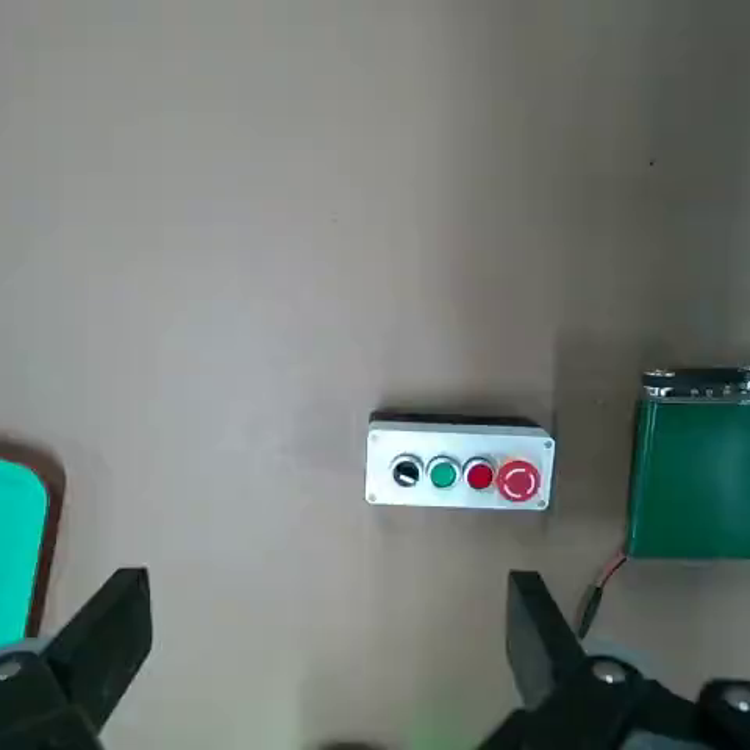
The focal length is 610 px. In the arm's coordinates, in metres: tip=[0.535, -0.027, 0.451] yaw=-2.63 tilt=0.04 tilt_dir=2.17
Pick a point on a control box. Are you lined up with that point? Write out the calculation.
Control box: at (430, 461)
Going straight down, the gripper lands at: (362, 357)
Error right in the picture: about 0.062 m
Error up in the picture: about -0.086 m
Picture right, in the arm's axes = (cos(yaw), sin(yaw)) = (cos(-2.63), sin(-2.63)) = (-0.872, -0.490)
Picture up, in the arm's axes = (-sin(yaw), cos(yaw)) = (0.490, -0.872)
Move = error right * picture right + error up * picture up = 0.062 * (-0.872, -0.490) + (-0.086) * (0.490, -0.872) = (-0.096, 0.045) m
New position = tip + move = (0.535, -0.027) + (-0.096, 0.045) = (0.439, 0.018) m
Distance to move = sqrt((-0.096)^2 + 0.045^2) = 0.106 m
Lined up (within 0.02 m)? 0.106 >= 0.02, so no
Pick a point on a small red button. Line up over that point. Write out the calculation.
Small red button: at (516, 477)
Going straight down, the gripper lands at: (362, 357)
Error right in the picture: about 0.137 m
Error up in the picture: about -0.097 m
Picture right, in the arm's axes = (cos(yaw), sin(yaw)) = (cos(-2.63), sin(-2.63)) = (-0.872, -0.490)
Picture up, in the arm's axes = (-sin(yaw), cos(yaw)) = (0.490, -0.872)
Move = error right * picture right + error up * picture up = 0.137 * (-0.872, -0.490) + (-0.097) * (0.490, -0.872) = (-0.167, 0.017) m
New position = tip + move = (0.535, -0.027) + (-0.167, 0.017) = (0.368, -0.010) m
Distance to move = sqrt((-0.167)^2 + 0.017^2) = 0.168 m
Lined up before moving (within 0.02 m)? 0.168 >= 0.02, so no
